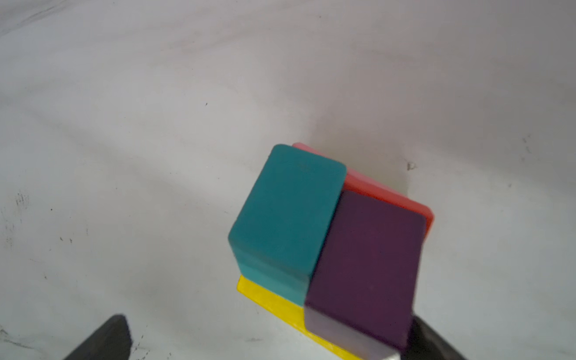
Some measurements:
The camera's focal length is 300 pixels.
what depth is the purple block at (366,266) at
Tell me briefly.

9.9 cm.

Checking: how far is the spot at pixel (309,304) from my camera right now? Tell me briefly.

9.4 cm.

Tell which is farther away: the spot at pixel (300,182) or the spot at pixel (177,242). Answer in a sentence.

I'd go with the spot at pixel (177,242).

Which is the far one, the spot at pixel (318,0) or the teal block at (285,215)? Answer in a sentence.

The more distant is the spot at pixel (318,0).

